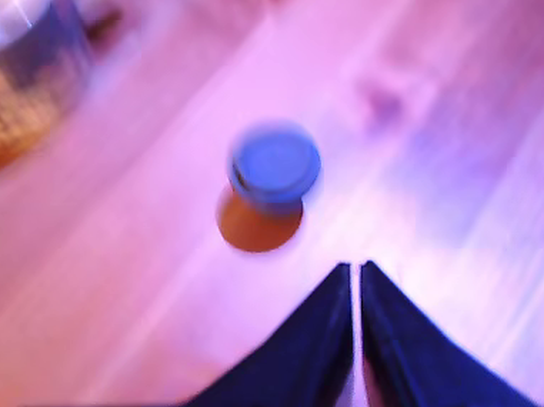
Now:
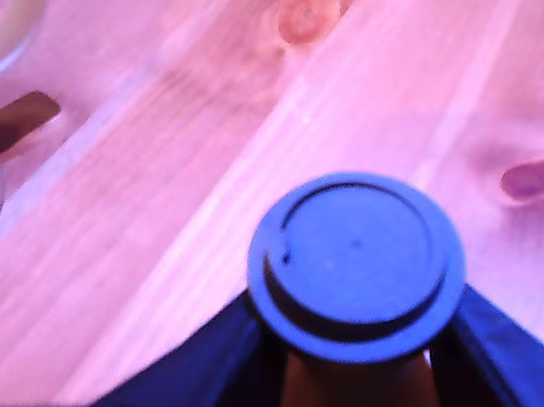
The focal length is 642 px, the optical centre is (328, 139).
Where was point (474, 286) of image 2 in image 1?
[336, 153]
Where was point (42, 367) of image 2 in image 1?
[116, 160]
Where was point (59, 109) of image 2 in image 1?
[125, 16]
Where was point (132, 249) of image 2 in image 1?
[162, 108]
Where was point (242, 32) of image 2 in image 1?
out of view
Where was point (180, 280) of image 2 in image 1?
[186, 128]
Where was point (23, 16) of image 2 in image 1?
out of view
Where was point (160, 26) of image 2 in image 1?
out of view
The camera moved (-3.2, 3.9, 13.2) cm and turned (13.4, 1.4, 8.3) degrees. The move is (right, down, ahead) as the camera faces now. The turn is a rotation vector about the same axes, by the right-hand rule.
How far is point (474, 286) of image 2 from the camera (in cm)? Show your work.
Same point in image 1: (336, 153)
Lens distortion: small
Corrected for the turn = (336, 153) rotated by (-13.4, -1.4, -8.3) degrees = (333, 306)
Shift in x = 333 - 474 = -141 px
Pixels from centre = 333 - 328 = 5 px
Depth = (focal length · move right - pixels from centre · move ahead) / shift = (642 · (-3.2) - 5 · 13.2) / (-141) = (-2054.4 - 66) / (-141) = -2120.4 / (-141) = 15.0 cm
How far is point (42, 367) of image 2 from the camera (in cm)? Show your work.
Same point in image 1: (116, 160)
Lens distortion: small
Corrected for the turn = (116, 160) rotated by (-13.4, -1.4, -8.3) degrees = (106, 348)
Shift in x = 106 - 42 = 64 px
Pixels from centre = 106 - 328 = -222 px
Depth = (focal length · move right - pixels from centre · move ahead) / shift = (642 · (-3.2) - (-222) · 13.2) / 64 = (-2054.4 - (-2930.4)) / 64 = 876 / 64 = 13.7 cm
